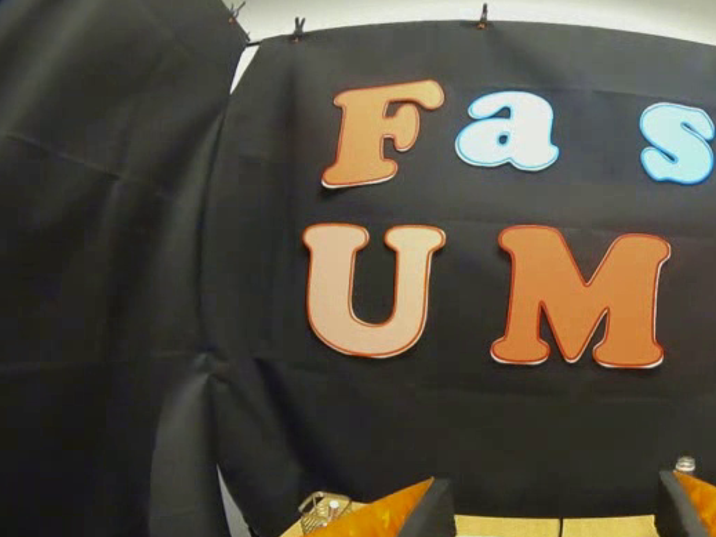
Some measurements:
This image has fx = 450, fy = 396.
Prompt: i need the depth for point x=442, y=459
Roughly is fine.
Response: 34 in, roughly.

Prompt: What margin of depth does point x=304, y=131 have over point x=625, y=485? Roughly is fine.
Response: Around 15 in, I think.

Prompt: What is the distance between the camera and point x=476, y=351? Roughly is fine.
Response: Maybe 33 in.

